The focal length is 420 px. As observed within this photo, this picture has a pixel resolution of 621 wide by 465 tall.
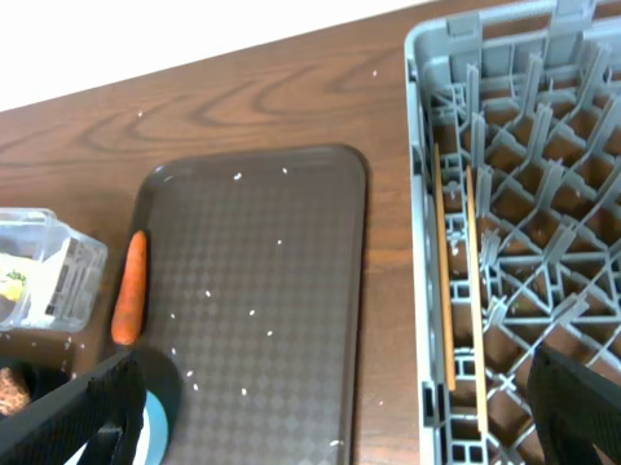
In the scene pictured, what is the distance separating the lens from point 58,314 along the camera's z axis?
19.05 inches

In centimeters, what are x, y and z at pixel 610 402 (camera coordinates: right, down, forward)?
(4.6, 2.6, 6.0)

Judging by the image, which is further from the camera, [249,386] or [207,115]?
[207,115]

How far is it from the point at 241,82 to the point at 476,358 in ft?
1.506

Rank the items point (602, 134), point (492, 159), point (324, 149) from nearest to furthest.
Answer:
1. point (602, 134)
2. point (492, 159)
3. point (324, 149)

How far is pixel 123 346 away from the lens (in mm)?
496

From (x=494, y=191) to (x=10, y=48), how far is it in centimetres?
68.2

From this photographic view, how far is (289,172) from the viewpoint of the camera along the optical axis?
50.0 centimetres

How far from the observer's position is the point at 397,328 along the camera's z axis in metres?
0.399

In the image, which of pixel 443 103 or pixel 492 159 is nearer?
pixel 492 159

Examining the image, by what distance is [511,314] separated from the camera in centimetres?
36.0

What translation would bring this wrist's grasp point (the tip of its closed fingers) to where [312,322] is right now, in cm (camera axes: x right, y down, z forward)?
(-0.3, 5.7, 33.2)

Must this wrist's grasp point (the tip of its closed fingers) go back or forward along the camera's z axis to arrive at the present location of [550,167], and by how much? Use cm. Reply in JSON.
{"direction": "forward", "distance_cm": 21.9}

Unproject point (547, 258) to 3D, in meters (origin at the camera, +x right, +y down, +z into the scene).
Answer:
(0.206, 0.023, 0.349)

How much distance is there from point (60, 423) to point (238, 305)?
1.315ft

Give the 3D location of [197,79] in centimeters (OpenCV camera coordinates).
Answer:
(-16.2, -22.1, 61.5)

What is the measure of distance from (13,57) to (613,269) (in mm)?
806

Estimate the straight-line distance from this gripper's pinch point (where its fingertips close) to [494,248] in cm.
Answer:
27.1

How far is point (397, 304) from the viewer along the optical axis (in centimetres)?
40.7

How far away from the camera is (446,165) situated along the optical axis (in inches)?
16.55

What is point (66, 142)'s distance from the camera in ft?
2.173

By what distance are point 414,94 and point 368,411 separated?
29.0 cm

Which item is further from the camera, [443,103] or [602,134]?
[443,103]

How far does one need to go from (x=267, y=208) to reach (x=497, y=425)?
0.319 m

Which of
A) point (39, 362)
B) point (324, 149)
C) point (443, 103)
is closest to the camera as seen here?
point (443, 103)

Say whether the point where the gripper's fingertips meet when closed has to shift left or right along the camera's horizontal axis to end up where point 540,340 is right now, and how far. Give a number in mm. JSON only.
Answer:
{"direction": "right", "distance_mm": 185}

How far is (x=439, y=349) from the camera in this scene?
1.055 ft
